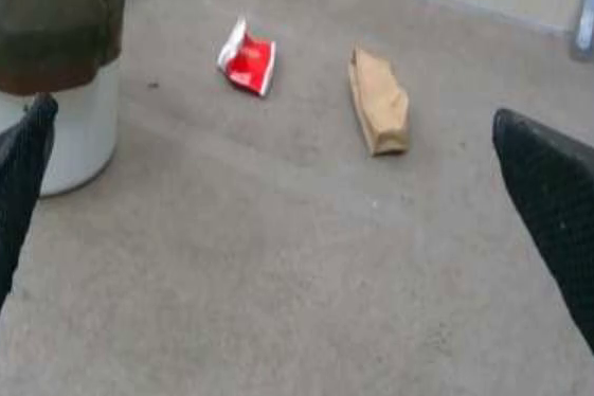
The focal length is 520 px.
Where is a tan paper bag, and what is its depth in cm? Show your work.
Position in the image: (379, 99)
Endpoints: (355, 104), (407, 94)
Size in pixels = sqrt((407 - 355)**2 + (104 - 94)**2) = 53 px
Real size ~ 8.6 cm
Distance = focal length * real size / size in pixels = 520 * 8.6 / 53 = 84.4 cm
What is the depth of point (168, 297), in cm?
59.2
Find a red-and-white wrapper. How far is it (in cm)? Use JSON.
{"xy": [245, 56], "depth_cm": 99.8}
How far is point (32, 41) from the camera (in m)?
0.579
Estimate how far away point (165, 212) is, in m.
0.699
